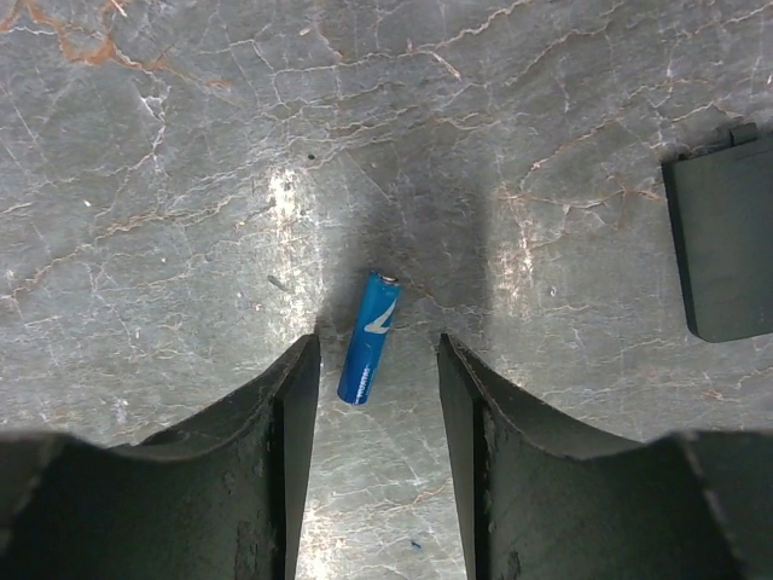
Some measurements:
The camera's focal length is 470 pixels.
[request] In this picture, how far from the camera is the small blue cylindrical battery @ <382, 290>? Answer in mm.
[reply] The depth is 140 mm.
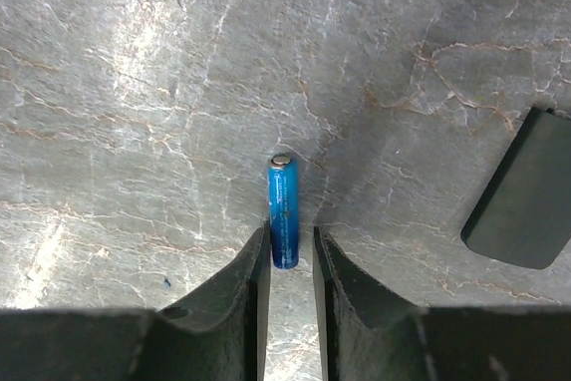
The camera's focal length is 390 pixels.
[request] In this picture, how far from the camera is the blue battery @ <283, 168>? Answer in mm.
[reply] The depth is 133 mm.
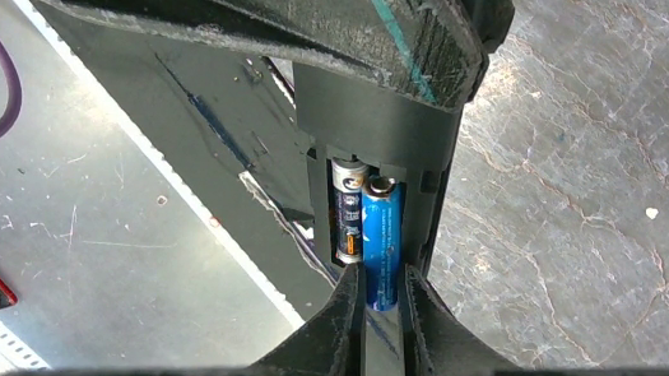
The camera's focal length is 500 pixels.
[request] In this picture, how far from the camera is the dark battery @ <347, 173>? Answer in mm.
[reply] The depth is 124 mm.
